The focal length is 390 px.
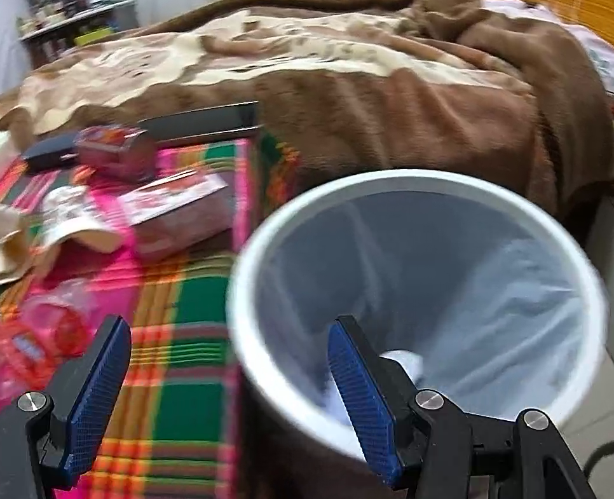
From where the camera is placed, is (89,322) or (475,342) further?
(475,342)

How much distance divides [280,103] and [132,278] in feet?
1.509

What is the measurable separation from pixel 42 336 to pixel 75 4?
8.889 ft

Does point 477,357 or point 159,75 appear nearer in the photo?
point 477,357

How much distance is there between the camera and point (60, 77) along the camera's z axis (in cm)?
96.5

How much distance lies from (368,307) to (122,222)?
243 mm

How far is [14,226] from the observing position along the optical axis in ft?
0.836

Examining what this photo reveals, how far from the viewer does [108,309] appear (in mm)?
232

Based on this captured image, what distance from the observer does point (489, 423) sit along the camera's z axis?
0.079 m

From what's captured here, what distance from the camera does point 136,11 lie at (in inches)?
85.05

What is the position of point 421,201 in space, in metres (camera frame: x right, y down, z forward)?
(0.098, -0.039, 0.320)

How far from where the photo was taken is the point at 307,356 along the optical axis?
12.23 inches

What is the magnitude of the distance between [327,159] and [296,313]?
35.3 centimetres

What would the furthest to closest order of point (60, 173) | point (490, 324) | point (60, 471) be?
point (60, 173) > point (490, 324) > point (60, 471)

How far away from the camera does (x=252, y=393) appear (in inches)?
7.68

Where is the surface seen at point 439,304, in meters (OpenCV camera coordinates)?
(0.123, 0.051, 0.344)

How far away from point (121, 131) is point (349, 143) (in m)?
0.371

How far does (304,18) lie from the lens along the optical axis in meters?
1.180

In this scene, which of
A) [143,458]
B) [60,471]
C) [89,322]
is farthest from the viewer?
[89,322]

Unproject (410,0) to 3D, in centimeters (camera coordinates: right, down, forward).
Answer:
(46.5, -95.8, 129.8)

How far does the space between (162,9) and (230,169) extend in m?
2.560

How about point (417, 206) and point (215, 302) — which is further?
point (417, 206)

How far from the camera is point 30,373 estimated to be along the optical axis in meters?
0.173
